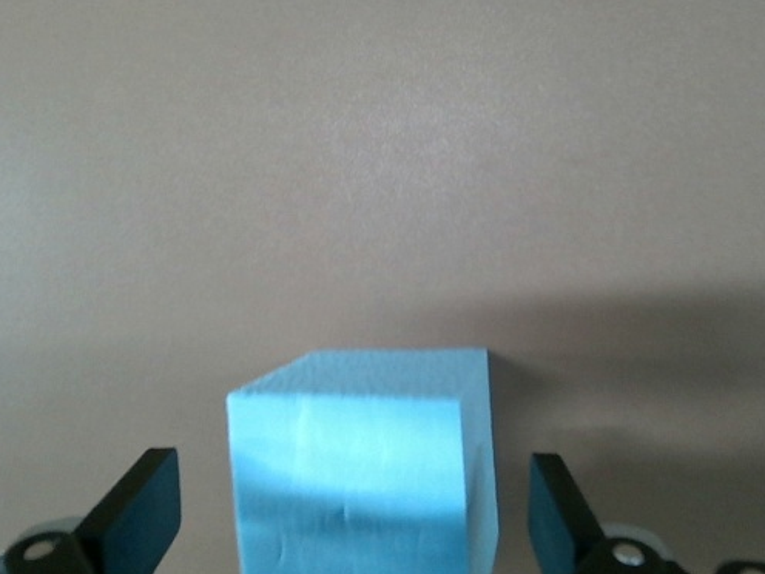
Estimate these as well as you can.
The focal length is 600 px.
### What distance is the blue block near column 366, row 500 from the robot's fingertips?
1.4 inches

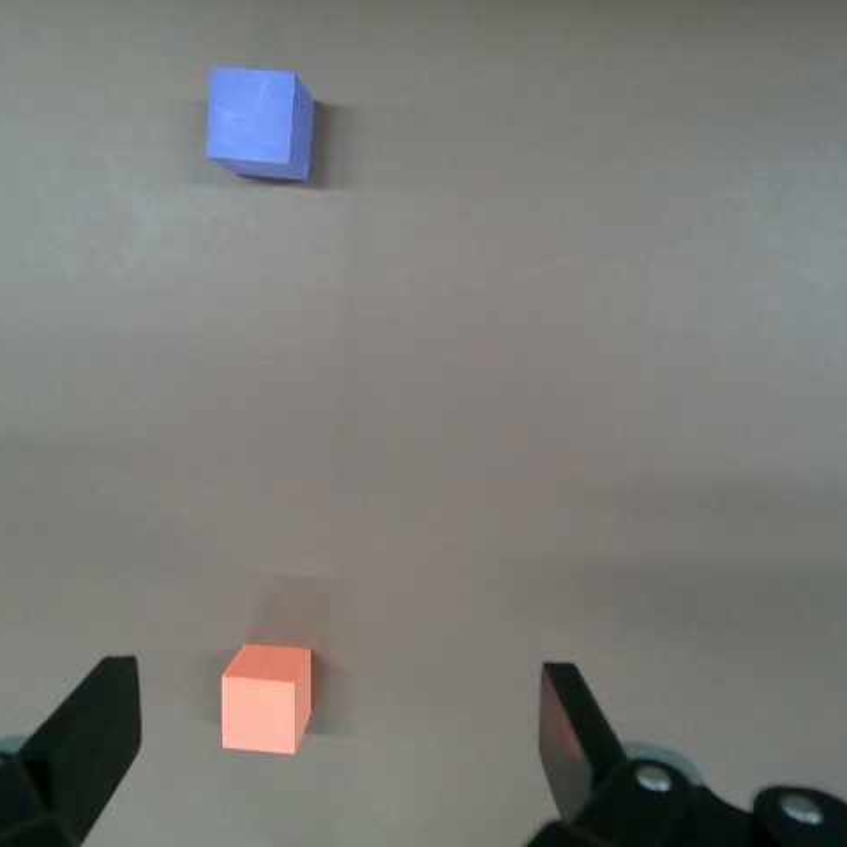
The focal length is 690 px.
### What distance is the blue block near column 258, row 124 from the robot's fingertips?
16.2 inches

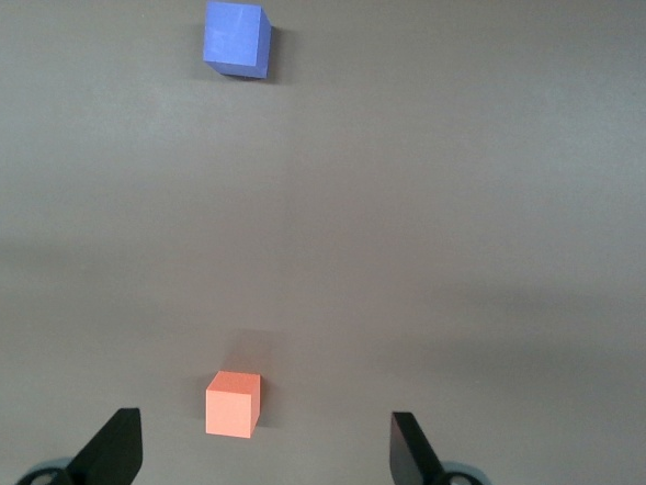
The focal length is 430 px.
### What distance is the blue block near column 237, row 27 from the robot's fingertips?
16.7 inches

